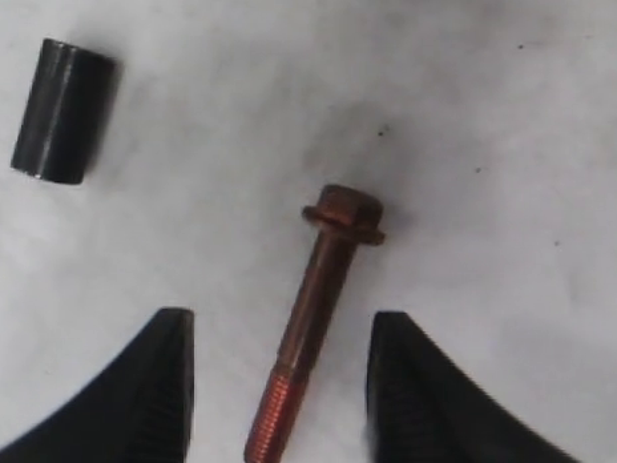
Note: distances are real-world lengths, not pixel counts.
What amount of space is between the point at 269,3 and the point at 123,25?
0.127 feet

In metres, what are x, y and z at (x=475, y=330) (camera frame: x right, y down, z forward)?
(0.040, 0.024, 0.165)

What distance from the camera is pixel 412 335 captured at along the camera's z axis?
0.107 metres

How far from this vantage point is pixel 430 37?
6.22 inches

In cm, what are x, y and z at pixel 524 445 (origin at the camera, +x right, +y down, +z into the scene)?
(2.4, 2.4, 7.9)

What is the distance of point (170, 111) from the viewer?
0.167m

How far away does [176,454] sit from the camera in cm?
10.6

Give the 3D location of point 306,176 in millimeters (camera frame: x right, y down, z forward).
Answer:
(0, -14, 165)

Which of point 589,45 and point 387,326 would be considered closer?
point 387,326

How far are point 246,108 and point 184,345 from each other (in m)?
0.077

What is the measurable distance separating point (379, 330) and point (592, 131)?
8.2cm

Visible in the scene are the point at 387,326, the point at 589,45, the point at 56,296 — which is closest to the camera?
the point at 387,326

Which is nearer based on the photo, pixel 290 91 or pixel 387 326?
pixel 387 326

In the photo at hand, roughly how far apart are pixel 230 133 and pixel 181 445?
81 mm

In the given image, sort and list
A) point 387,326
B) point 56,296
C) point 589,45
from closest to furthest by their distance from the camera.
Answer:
point 387,326
point 589,45
point 56,296

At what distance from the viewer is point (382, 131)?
0.530 feet

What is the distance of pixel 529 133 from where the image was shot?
0.158 meters

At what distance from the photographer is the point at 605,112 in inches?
6.14

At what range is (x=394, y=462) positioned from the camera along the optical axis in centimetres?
10.3

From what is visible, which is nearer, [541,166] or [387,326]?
[387,326]

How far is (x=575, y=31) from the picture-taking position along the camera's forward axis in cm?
15.4

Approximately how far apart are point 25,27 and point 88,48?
1.8 cm

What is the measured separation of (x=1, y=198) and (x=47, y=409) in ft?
0.190
